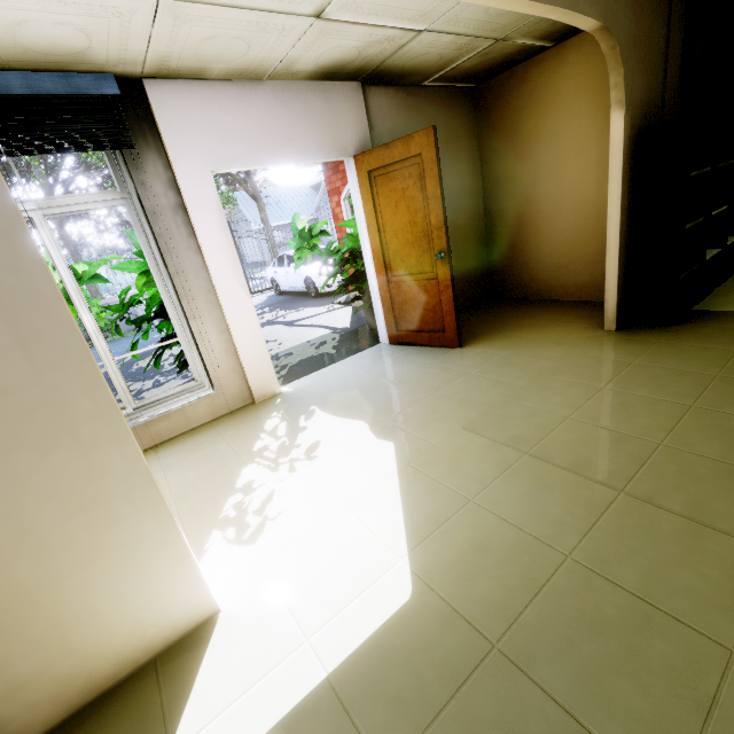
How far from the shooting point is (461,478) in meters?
2.09

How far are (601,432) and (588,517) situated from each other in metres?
0.72

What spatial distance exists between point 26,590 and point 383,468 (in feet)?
5.44

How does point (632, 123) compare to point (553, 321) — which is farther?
point (553, 321)

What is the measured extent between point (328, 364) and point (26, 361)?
130 inches

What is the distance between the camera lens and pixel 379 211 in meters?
3.92

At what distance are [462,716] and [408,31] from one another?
416cm

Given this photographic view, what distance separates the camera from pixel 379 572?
64.7 inches

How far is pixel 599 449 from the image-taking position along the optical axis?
2.09 metres

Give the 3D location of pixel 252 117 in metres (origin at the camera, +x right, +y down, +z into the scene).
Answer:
(-1.00, -2.19, 3.22)

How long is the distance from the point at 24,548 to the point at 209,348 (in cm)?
237

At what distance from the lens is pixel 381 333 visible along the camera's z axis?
4648 millimetres

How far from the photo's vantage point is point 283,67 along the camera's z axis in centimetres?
306

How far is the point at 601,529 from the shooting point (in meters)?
1.62

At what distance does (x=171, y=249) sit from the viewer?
3076 mm

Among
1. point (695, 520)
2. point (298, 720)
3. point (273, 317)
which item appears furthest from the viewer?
point (273, 317)

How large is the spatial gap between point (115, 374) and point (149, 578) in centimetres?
217

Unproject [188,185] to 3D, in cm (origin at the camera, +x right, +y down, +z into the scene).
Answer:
(-147, -150, 303)

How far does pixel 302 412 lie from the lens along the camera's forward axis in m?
3.31

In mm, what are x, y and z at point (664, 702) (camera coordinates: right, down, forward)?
(862, 972, 1063)

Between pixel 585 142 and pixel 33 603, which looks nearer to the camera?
pixel 33 603

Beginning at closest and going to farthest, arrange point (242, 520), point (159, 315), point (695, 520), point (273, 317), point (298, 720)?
point (298, 720) < point (695, 520) < point (242, 520) < point (159, 315) < point (273, 317)

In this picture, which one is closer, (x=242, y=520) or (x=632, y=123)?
(x=242, y=520)
